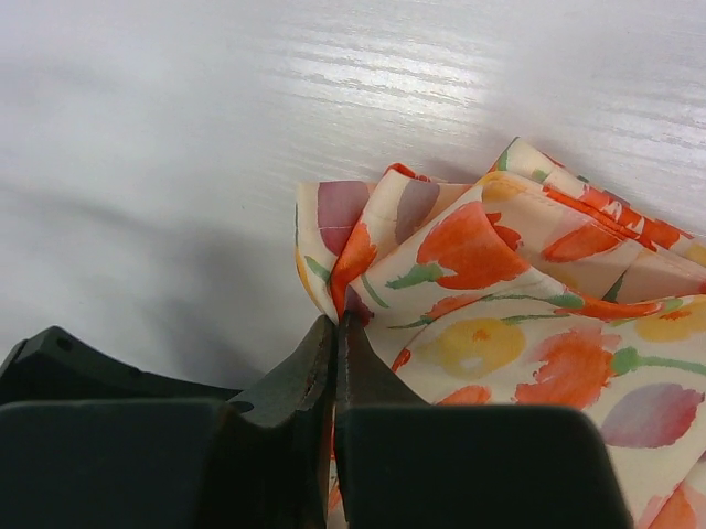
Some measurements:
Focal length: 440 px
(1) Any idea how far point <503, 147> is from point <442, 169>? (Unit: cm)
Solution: 2.2 cm
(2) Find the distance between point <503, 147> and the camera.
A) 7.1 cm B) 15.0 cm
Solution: B
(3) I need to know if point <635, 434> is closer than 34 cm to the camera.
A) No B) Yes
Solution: B
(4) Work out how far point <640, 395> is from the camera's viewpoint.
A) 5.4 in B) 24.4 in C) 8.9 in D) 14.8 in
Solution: A
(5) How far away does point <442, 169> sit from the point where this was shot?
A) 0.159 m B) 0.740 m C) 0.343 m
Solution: A
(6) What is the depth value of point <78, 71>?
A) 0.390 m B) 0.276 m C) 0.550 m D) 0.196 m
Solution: D
